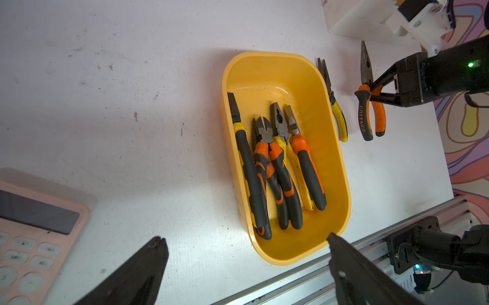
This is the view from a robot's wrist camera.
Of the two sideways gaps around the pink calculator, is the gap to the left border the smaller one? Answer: yes
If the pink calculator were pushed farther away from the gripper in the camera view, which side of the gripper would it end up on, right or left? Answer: left
